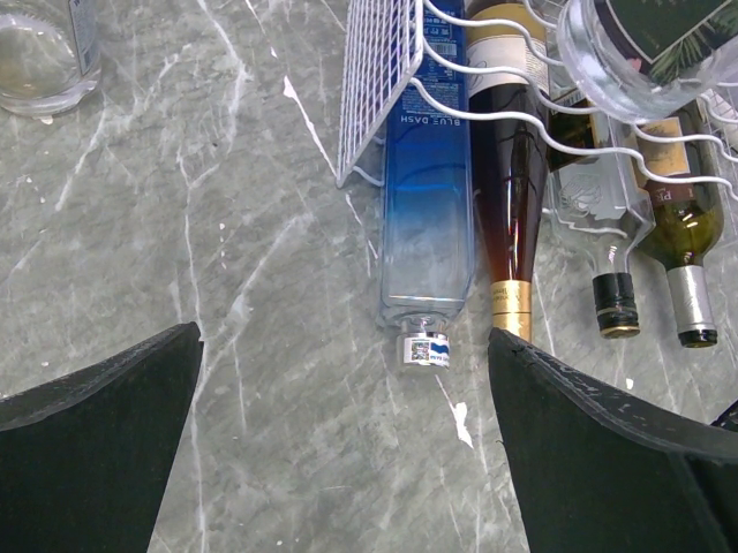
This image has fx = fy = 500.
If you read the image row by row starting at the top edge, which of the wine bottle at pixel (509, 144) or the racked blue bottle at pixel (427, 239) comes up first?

the wine bottle

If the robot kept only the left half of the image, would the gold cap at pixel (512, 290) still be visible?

no

